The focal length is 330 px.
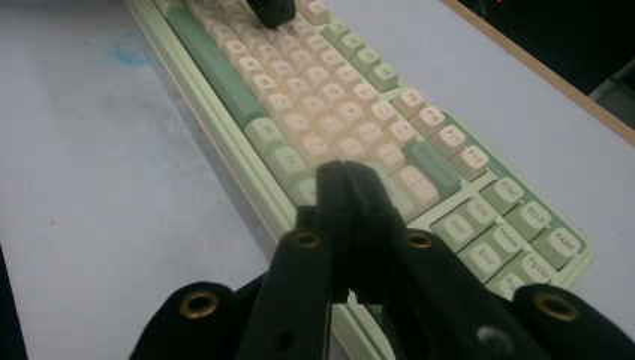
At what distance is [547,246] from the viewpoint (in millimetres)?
174

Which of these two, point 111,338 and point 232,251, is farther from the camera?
point 232,251

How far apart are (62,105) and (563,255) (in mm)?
293

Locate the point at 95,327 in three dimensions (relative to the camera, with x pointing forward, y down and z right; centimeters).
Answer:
(13.1, 6.0, -9.0)

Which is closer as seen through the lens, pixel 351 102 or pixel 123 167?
pixel 123 167

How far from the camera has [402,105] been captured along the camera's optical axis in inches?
8.59

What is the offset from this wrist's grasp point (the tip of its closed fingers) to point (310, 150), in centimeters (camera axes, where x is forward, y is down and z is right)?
(6.5, -2.2, -1.2)

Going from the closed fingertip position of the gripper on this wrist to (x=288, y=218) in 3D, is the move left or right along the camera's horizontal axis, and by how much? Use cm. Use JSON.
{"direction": "left", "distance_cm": 2.3}

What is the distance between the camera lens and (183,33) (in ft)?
0.712

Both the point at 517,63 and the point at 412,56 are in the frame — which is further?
the point at 517,63

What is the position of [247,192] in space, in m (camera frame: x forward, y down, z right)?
(0.178, 0.007, -0.038)

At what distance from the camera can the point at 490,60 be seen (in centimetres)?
37.5

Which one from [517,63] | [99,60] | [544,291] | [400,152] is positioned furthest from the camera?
[517,63]

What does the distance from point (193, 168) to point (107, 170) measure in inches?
1.73

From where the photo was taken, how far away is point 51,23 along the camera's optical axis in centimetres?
22.9

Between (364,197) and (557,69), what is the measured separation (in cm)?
181.0

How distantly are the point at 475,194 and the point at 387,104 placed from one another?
78 millimetres

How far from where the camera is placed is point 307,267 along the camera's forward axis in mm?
65

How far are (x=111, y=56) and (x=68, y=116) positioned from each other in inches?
2.44

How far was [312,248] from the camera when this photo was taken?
0.232ft

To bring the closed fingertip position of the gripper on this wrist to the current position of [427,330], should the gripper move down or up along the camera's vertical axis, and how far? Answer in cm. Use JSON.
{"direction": "down", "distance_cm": 2.0}

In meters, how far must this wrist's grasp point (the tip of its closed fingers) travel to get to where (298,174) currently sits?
0.059

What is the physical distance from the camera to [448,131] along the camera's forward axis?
0.674 feet

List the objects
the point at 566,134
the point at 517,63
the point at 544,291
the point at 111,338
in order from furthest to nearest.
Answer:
the point at 517,63 > the point at 566,134 > the point at 111,338 > the point at 544,291

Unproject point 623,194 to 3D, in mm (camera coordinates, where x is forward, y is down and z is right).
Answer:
(286, 13, 271)

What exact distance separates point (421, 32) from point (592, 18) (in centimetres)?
146.1

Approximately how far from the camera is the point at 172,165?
185mm
